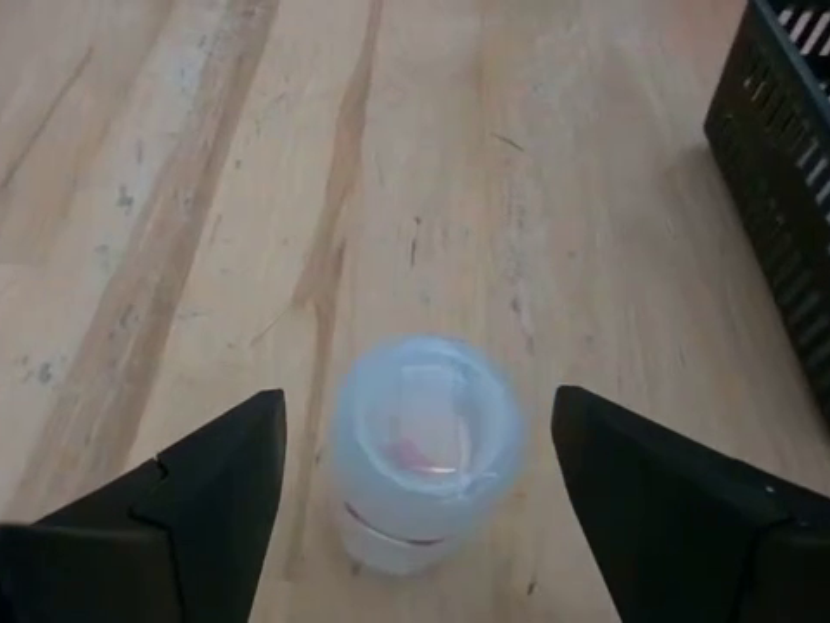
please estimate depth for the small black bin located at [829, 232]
approx. 14.8 cm
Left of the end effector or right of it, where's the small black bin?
right
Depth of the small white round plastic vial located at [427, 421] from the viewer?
approx. 9.3 cm
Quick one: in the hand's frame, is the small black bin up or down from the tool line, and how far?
2.5 cm up
